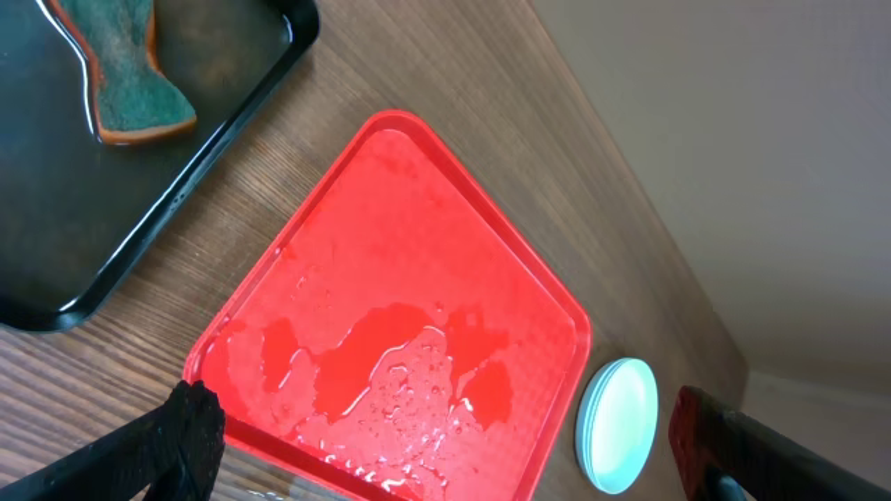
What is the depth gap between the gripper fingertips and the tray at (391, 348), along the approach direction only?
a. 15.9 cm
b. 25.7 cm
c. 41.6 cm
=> b
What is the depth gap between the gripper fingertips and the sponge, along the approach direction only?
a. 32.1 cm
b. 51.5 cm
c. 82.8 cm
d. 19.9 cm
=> d
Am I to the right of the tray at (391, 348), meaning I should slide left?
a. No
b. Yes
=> b
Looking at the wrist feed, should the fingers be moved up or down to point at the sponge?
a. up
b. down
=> a
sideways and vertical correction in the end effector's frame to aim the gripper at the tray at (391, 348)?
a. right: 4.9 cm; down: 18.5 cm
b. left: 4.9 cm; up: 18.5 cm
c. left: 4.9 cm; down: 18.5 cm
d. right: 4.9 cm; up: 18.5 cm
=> c
